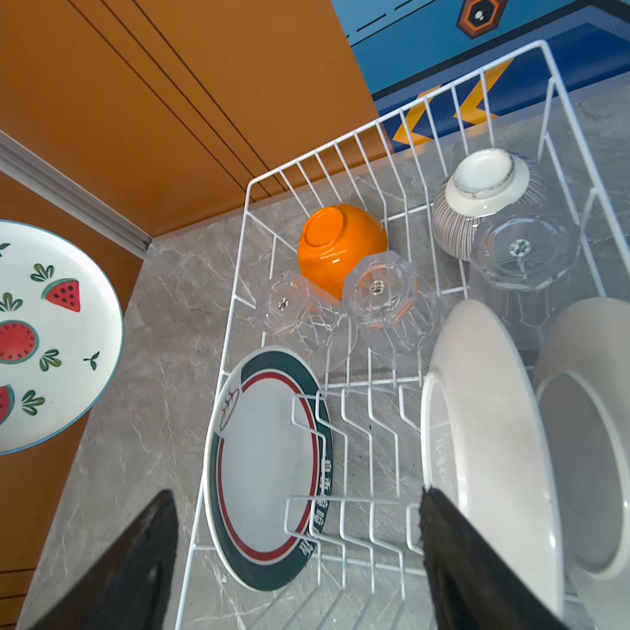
the orange bowl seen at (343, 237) forward offset from fingertips along the tool axis: 31.9 centimetres
the dish rack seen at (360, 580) L/R of the jaws: Right
fingertip approach distance the dish rack: 11.9 centimetres
the orange bowl lateral offset from the fingertips: Right 5.4 centimetres
